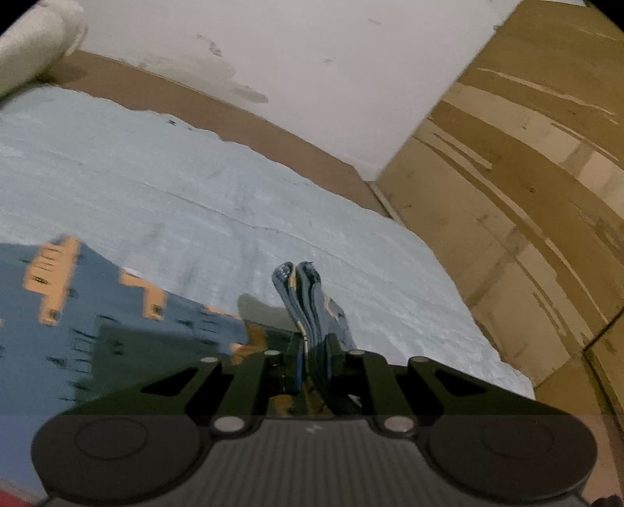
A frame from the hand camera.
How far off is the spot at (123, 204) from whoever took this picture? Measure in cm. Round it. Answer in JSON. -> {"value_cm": 29}
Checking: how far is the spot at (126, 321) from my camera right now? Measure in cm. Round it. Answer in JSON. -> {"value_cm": 19}
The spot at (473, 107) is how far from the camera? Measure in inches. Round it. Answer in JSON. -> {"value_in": 42}
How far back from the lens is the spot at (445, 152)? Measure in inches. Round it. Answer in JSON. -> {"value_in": 46}
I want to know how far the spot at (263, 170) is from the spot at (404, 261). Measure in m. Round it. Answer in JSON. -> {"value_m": 0.38}
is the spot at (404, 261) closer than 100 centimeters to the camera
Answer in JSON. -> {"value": true}
